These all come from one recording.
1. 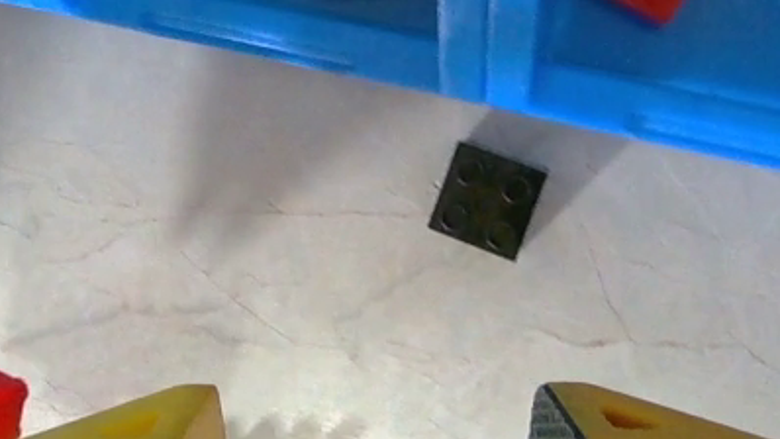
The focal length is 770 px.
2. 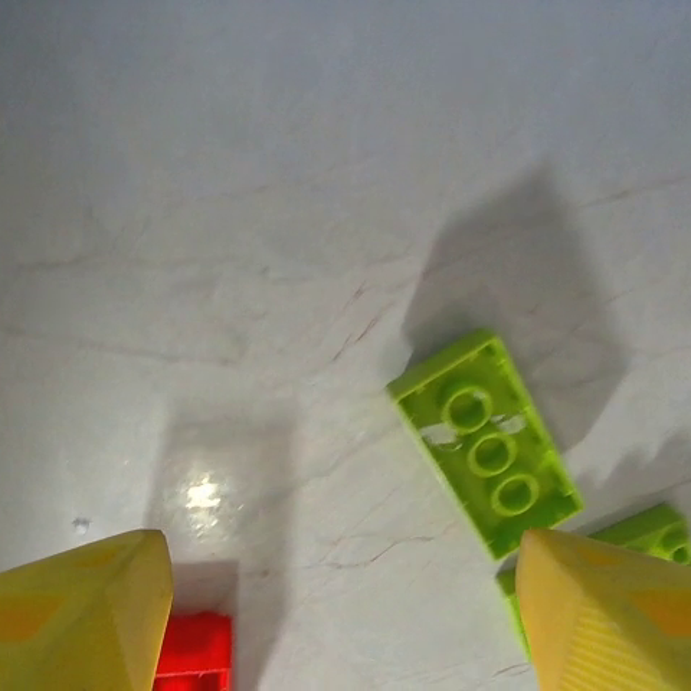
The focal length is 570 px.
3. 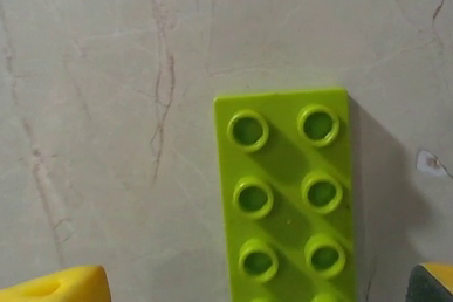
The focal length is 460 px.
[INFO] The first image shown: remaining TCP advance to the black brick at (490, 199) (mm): 154
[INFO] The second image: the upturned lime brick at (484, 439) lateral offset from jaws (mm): right 39
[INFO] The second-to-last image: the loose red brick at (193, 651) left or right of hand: left
